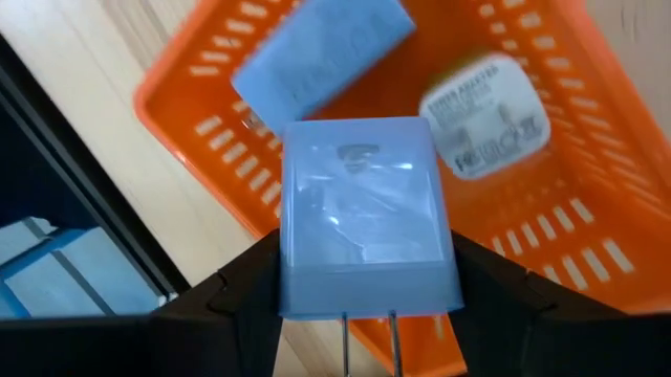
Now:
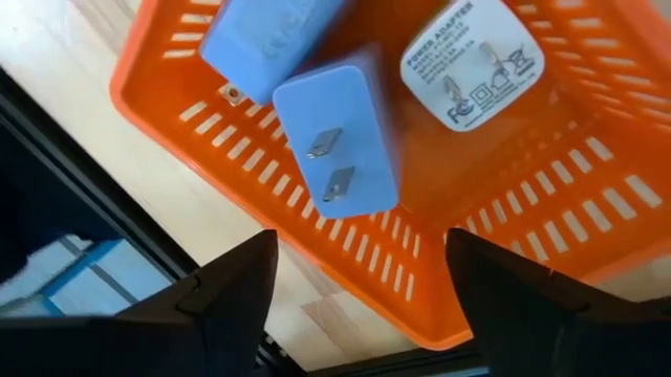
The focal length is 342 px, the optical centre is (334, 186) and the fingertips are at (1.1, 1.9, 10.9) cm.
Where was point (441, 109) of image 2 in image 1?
[451, 155]
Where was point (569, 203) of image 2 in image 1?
[549, 257]
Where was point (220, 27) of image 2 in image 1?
[257, 63]
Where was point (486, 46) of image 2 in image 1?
[503, 108]
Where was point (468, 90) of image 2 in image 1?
[478, 144]
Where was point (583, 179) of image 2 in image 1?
[564, 236]
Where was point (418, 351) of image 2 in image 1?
out of view
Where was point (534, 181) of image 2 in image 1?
[519, 232]
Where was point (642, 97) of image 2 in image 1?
[624, 173]
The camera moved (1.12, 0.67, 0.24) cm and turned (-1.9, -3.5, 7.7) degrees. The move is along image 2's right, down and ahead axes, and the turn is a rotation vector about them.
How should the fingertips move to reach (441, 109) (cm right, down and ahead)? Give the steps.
Match in image 1: (451, 155)
Lens distortion: small
Corrected for the turn = (451, 155) rotated by (1.9, 3.5, -7.7) degrees = (469, 125)
Parallax in x = 469 − 441 = 28 px
Pixels from centre = 469 − 334 = 135 px
Depth = (focal length × move right − pixels from centre × move ahead) / parallax = (342 × 1.12 − 135 × 0.24) / 28 = (383.04 − 32.4) / 28 = 350.64 / 28 = 12.5 cm
Right of the camera = (x − centre x) × depth / focal length = (441 − 334) × 12.5 / 342 = 3.9 cm
Down from the camera = (y − centre y) × depth / focal length = (109 − 186) × 12.5 / 342 = -2.8 cm
Offset = (right, down, depth) − fingertips = (3.9, -2.8, 12.5) − (1.1, 1.9, 10.9) = (2.8, -4.7, 1.6) cm
Is that point where the fingertips would close? no
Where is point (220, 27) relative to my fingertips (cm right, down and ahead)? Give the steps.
Match in image 1: (257, 63)
Lens distortion: small
Corrected for the turn = (257, 63) rotated by (1.9, 3.5, -7.7) degrees = (261, 62)
Parallax in x = 261 − 220 = 41 px
Pixels from centre = 261 − 334 = -73 px
Depth = (focal length × move right − pixels from centre × move ahead) / parallax = (342 × 1.12 − (-73) × 0.24) / 41 = (383.04 − (-17.52)) / 41 = 400.56 / 41 = 9.8 cm
Right of the camera = (x − centre x) × depth / focal length = (220 − 334) × 9.8 / 342 = -3.3 cm
Down from the camera = (y − centre y) × depth / focal length = (27 − 186) × 9.8 / 342 = -4.6 cm
Offset = (right, down, depth) − fingertips = (-3.3, -4.6, 9.8) − (1.1, 1.9, 10.9) = (-4.4, -6.5, -1.1) cm
Is that point where the fingertips would close? no
